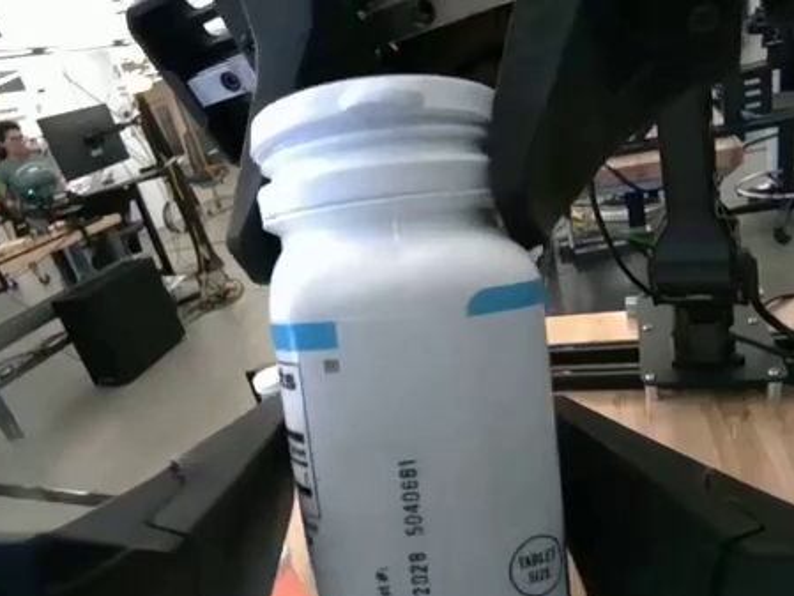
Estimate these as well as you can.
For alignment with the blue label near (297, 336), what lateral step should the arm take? My estimate is 2.1cm to the left.
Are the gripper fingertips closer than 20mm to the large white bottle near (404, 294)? No.
